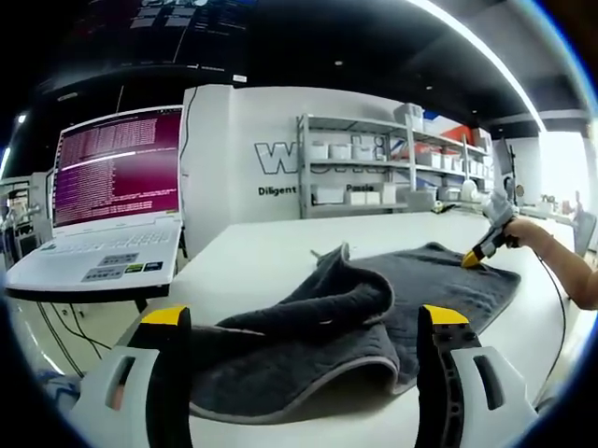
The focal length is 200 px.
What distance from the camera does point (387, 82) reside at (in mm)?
2350

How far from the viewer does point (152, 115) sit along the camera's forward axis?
26.7cm

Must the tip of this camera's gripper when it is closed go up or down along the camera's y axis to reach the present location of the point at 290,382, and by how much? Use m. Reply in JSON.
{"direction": "down", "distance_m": 0.096}

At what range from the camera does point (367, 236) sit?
0.684 metres

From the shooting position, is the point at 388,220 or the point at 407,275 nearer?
the point at 407,275

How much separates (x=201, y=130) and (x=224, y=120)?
0.348 m

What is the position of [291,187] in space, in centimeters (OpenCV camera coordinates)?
(-15.6, -51.5, 277.1)

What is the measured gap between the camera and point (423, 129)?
98.07 inches

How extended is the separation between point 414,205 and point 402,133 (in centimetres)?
140.4

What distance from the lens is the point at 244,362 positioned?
162 millimetres

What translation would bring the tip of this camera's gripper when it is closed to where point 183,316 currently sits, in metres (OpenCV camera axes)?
(-0.065, 0.002, -0.037)

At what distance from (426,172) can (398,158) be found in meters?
0.736

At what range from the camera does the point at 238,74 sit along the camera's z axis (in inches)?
12.70

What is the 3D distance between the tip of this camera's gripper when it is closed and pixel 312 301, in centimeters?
9.0

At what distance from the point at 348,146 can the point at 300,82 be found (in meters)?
1.278

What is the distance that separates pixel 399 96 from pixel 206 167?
3.445 meters

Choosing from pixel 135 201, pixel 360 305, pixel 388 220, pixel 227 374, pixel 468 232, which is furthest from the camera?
pixel 388 220

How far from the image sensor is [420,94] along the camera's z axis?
8.371 ft

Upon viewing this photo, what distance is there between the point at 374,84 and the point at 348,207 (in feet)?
6.914

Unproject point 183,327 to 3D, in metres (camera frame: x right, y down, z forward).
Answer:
(-0.062, 0.054, 0.079)

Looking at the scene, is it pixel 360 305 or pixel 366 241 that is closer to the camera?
pixel 360 305

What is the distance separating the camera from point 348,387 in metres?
0.130

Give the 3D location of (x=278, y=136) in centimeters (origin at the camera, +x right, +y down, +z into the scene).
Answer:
(-34.5, -124.2, 263.5)

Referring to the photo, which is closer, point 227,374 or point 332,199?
point 227,374

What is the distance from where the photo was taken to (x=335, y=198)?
2597 mm

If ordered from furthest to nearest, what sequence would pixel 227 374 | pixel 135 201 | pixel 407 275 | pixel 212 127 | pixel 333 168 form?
pixel 333 168
pixel 212 127
pixel 407 275
pixel 135 201
pixel 227 374

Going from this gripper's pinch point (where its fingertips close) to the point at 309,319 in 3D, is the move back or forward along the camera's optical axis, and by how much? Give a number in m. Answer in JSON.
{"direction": "forward", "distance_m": 0.069}
